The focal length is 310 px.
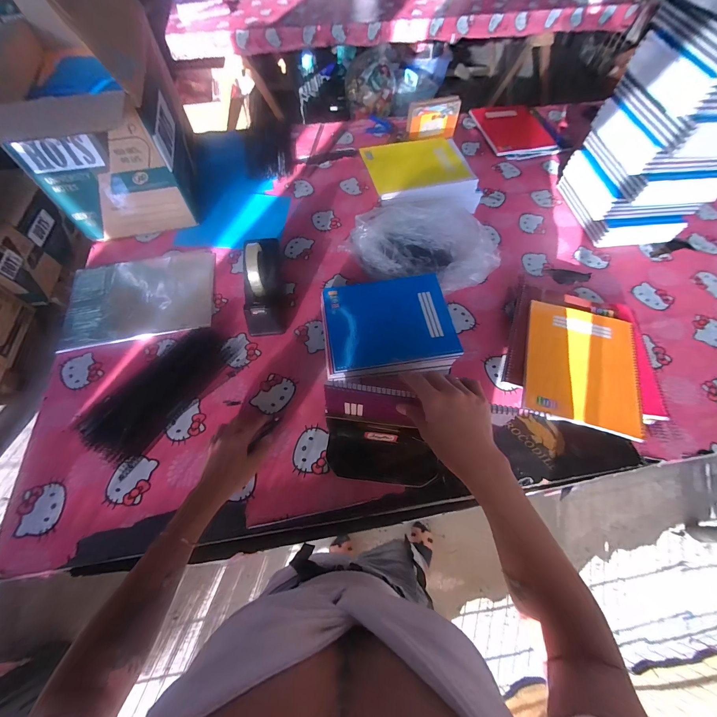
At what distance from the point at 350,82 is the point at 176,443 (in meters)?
2.450

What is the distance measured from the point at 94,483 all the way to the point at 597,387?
906mm

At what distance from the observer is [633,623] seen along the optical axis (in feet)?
3.989

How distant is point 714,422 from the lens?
60.8cm

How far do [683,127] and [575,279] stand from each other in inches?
12.40

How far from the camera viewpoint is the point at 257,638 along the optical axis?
0.755 feet

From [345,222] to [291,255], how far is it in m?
0.186

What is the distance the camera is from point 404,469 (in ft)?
1.808

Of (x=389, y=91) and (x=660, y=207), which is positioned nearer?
(x=660, y=207)

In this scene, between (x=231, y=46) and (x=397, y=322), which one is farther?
(x=231, y=46)

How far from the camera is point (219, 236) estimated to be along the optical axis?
831 mm

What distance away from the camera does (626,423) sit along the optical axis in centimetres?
54.5

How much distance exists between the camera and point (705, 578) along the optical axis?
129.8 cm

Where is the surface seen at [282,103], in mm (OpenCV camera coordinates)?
(-528, -1778, 2175)

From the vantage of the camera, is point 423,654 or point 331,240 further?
point 331,240

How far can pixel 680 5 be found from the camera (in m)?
0.556

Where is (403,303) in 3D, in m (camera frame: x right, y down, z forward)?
(0.095, -0.118, 0.666)

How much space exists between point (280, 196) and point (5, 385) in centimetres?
180.9

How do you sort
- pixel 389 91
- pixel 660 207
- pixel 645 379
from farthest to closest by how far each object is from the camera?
pixel 389 91 → pixel 660 207 → pixel 645 379

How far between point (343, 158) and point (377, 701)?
1.180 metres

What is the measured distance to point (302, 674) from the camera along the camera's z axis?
8.45 inches

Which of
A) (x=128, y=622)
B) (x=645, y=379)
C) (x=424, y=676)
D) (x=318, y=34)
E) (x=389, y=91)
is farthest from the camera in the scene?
(x=389, y=91)

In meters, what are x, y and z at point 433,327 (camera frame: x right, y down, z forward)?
(0.152, -0.063, 0.634)
